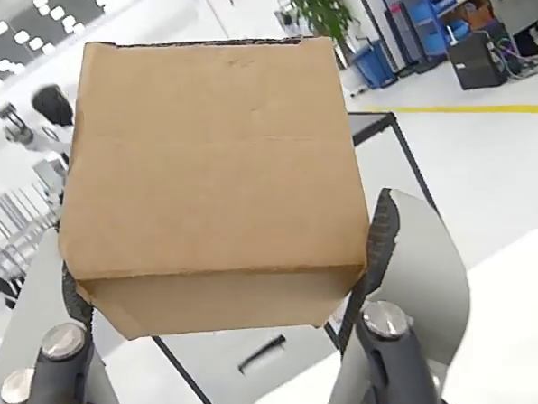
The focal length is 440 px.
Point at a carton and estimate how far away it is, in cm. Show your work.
Position in the image: (211, 173)
Edges: (66, 192), (362, 184)
Size in pixels = sqrt((362 - 66)**2 + (192 - 184)**2) = 296 px
True size ~ 7.9 cm
Depth = focal length * true size / size in pixels = 440 * 7.9 / 296 = 11.7 cm
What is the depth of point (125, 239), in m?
0.111
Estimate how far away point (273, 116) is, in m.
0.126
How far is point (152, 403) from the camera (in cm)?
235.4
